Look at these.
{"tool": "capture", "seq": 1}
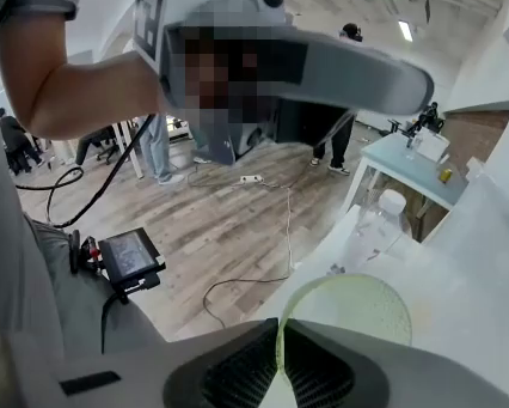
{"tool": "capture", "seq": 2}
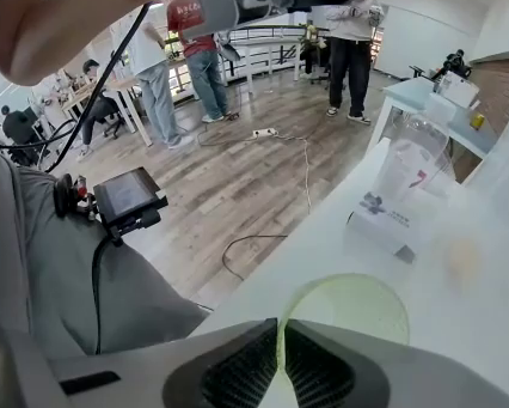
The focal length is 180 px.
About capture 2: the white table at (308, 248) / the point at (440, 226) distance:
0.25 m
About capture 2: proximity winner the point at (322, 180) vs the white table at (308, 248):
the white table at (308, 248)
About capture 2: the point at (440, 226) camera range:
0.22 m
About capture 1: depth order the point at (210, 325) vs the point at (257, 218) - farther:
the point at (257, 218)
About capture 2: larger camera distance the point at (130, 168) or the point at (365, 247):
the point at (130, 168)
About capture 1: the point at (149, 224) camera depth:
1.52 m
